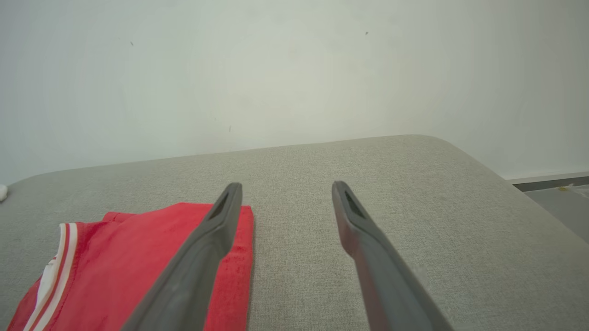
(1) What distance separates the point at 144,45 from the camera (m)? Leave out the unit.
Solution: 0.548
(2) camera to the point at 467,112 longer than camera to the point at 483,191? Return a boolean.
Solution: True
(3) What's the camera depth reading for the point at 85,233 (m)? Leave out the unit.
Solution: 0.240
